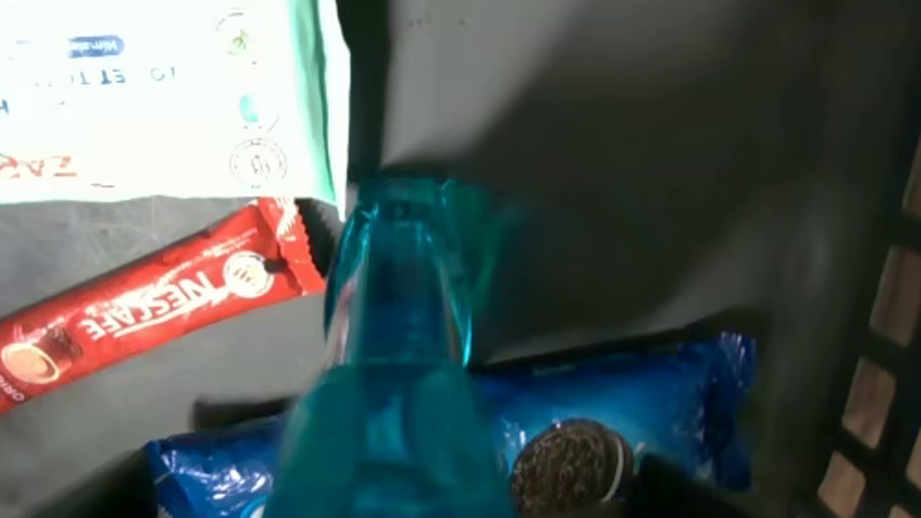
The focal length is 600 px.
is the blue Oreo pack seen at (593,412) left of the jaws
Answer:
no
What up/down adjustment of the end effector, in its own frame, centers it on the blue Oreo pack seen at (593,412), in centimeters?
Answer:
down by 4.7 cm
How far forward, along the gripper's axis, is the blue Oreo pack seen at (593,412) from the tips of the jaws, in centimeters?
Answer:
7.6 cm
